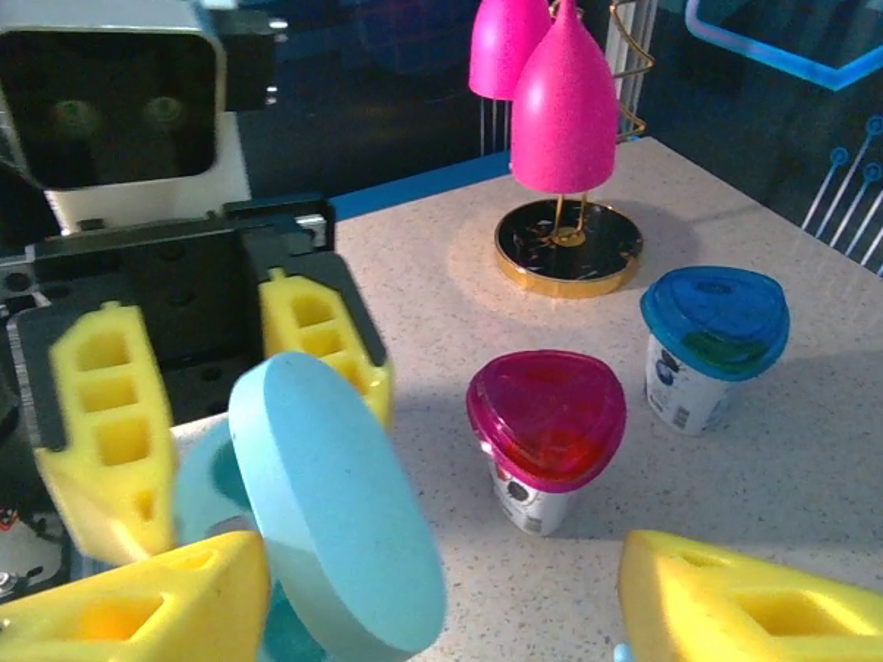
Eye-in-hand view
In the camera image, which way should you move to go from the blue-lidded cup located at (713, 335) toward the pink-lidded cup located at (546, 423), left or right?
left
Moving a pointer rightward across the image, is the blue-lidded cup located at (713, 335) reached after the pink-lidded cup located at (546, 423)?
yes
